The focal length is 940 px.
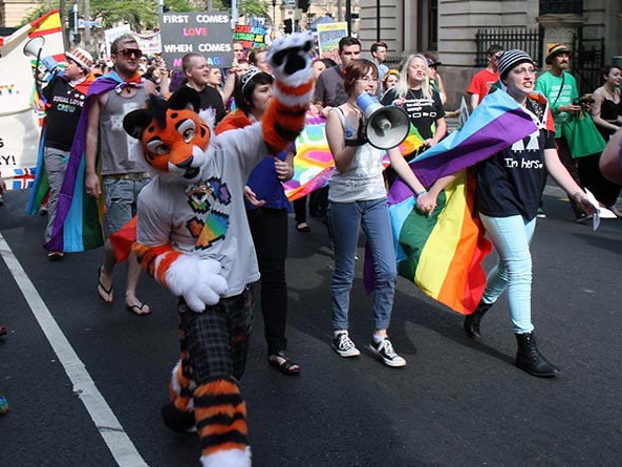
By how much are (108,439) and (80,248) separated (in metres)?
3.61

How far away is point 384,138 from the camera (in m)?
4.92

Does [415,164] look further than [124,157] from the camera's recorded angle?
No

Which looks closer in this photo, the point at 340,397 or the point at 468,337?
the point at 340,397

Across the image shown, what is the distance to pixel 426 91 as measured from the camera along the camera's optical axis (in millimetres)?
8907

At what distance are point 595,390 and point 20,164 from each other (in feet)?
29.1

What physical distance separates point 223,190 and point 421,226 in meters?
2.29

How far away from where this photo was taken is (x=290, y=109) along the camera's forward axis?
12.8ft

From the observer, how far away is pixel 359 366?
5797mm

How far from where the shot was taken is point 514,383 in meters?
5.41

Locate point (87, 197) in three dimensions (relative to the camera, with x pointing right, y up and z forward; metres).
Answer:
(-1.90, 0.30, 8.01)

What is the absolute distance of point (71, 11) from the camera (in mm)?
40926

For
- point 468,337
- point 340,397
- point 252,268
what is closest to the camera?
point 252,268

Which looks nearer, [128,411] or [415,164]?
[128,411]

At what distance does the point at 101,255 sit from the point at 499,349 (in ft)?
15.1

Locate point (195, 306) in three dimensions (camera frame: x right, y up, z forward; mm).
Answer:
(-487, -310, 3972)

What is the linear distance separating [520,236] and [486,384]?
89 cm

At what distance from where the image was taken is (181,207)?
4160mm

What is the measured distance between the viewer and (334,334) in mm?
6176

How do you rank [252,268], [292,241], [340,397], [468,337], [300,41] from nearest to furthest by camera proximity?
1. [300,41]
2. [252,268]
3. [340,397]
4. [468,337]
5. [292,241]

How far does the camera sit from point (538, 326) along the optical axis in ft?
21.4

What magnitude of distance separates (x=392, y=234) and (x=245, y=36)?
15.8m

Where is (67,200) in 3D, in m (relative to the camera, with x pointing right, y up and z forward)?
(-2.05, 0.27, 7.93)
